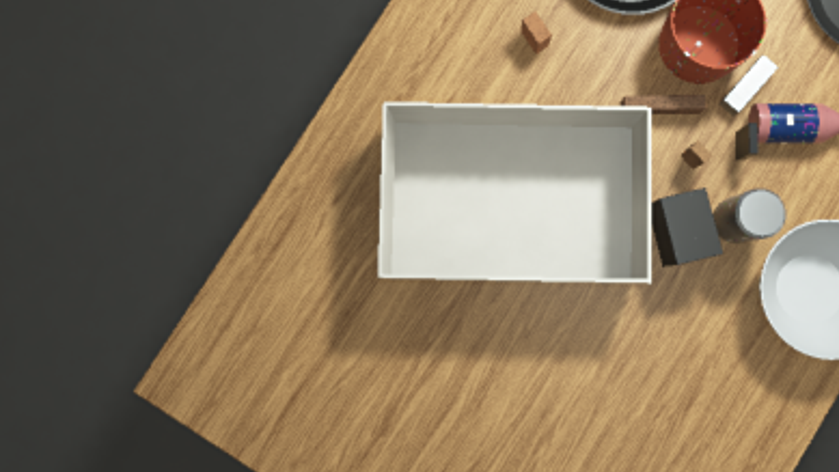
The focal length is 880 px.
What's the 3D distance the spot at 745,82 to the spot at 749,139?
9.5 centimetres
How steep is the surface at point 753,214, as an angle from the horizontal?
1 deg
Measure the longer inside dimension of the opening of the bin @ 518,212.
34.1 centimetres
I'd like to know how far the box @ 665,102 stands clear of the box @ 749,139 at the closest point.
5.7 centimetres
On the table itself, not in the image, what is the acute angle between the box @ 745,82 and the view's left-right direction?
48 deg
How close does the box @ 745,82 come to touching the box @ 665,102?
2.8 centimetres
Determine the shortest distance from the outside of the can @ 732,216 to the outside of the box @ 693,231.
2.1 centimetres
